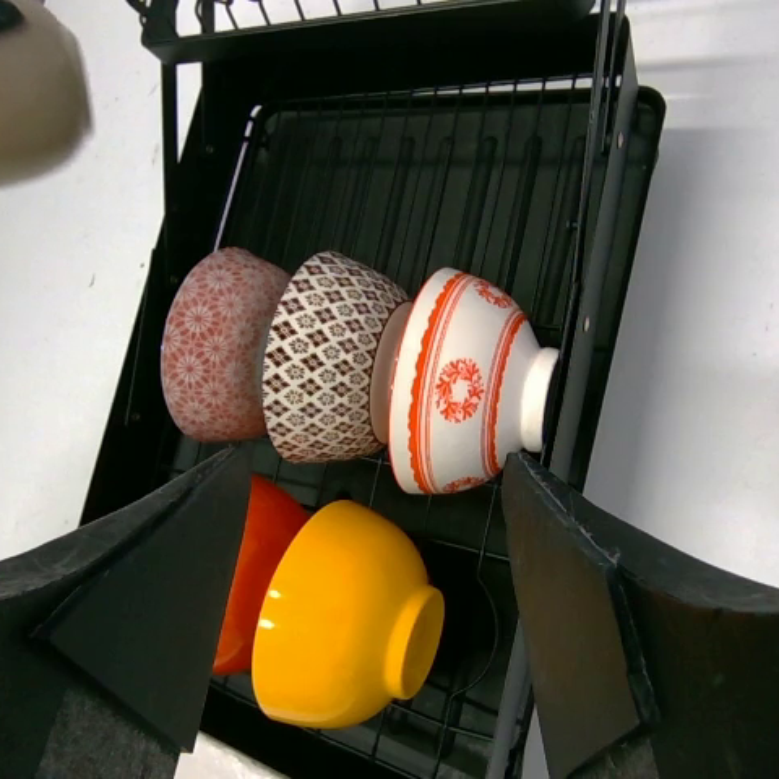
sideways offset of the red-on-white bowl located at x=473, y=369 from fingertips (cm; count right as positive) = 4
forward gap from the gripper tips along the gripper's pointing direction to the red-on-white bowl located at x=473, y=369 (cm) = 10
